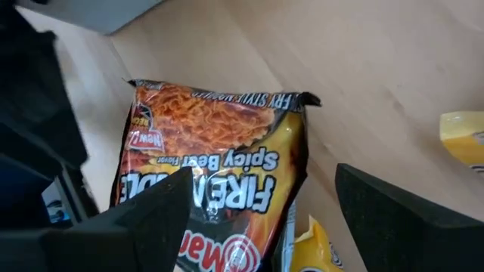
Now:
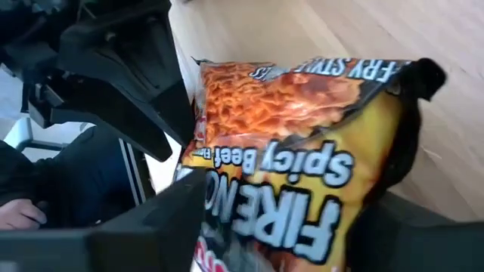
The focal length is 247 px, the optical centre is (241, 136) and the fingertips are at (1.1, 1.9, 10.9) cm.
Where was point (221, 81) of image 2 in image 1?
[169, 103]
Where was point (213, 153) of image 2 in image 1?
[181, 160]
